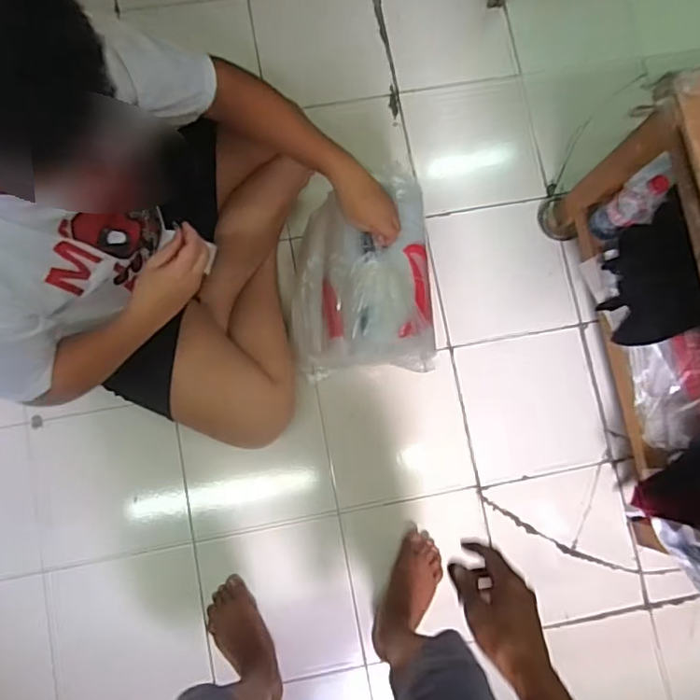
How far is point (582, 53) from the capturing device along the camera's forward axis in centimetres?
126.5

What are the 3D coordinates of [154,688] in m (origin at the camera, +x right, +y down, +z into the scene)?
(-0.368, 0.637, 1.098)

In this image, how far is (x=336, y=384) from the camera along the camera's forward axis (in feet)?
3.916

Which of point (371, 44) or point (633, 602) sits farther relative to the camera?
point (371, 44)

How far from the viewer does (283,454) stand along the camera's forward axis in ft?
3.903

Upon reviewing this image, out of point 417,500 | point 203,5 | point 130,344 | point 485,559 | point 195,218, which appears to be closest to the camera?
point 485,559

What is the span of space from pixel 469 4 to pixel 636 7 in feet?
1.168

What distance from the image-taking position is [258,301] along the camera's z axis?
3.732 feet

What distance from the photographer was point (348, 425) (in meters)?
1.191

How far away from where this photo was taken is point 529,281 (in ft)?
3.961

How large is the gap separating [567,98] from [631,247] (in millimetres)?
415

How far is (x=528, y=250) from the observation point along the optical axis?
3.944 feet

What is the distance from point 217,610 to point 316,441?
0.372 m

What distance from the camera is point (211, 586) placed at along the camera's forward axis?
1129mm

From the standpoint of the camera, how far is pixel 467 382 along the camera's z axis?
120.2 centimetres

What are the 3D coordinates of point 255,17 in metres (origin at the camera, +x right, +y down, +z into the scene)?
(-0.210, -0.736, 1.291)

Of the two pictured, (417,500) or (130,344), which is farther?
(417,500)

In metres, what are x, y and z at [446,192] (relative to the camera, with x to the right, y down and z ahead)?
(0.203, -0.330, 1.224)

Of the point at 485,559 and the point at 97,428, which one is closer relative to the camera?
the point at 485,559

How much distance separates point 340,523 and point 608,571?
54.2 cm

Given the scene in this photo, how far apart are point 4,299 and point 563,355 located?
1004 mm

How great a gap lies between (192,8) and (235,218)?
1.898 ft

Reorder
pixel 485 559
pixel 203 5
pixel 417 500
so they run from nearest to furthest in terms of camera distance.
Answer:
pixel 485 559
pixel 417 500
pixel 203 5
